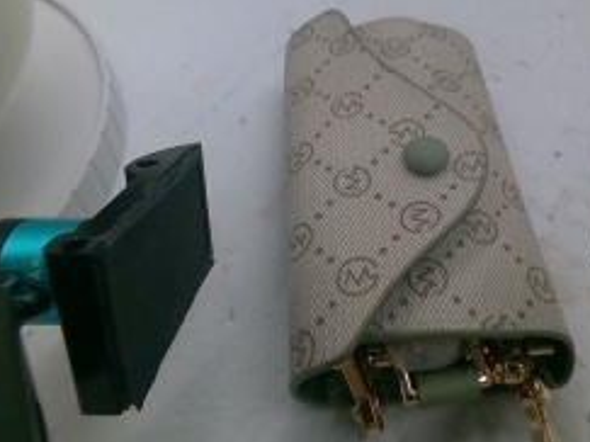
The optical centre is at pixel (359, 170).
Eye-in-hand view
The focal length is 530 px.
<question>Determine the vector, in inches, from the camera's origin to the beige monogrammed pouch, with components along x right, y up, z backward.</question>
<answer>(0.5, -1.2, -3.9)</answer>
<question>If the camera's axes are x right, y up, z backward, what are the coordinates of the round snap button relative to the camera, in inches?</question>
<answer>(0.6, 0.2, -4.5)</answer>
